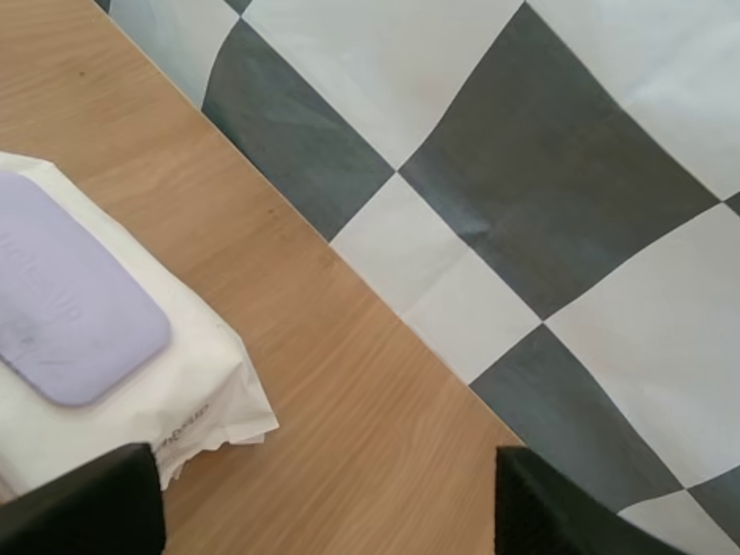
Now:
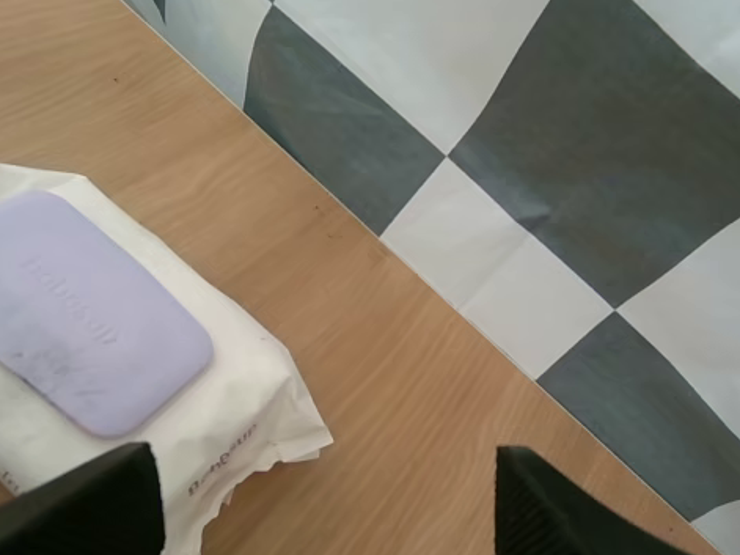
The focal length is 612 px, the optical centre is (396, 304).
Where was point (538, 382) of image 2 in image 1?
[470, 387]
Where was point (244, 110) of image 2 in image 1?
[204, 114]
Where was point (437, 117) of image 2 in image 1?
[390, 134]
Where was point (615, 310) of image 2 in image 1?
[542, 322]
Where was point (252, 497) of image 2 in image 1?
[199, 475]
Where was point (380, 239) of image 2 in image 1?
[330, 245]
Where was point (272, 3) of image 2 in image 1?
[240, 16]
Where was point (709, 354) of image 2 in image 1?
[623, 365]
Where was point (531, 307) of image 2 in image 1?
[467, 316]
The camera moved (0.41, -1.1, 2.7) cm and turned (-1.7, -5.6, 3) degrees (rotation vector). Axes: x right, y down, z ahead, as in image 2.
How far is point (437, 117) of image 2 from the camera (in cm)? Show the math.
Same point in image 1: (390, 134)
Lens distortion: small
Without the rotation = (390, 134) rotated by (1.7, 5.6, -3) degrees = (441, 113)
Parallax in x = 441 − 437 = 4 px, too small to triangulate
Estimated depth ≈ 40.6 cm
